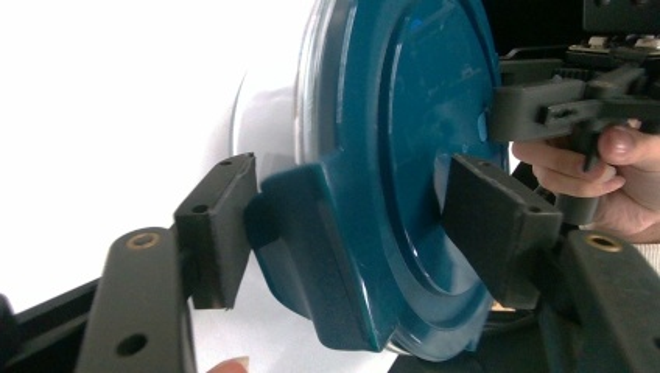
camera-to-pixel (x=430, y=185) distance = 11.1 centimetres
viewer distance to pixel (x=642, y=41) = 17.8 centimetres
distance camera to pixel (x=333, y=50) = 8.5 centimetres
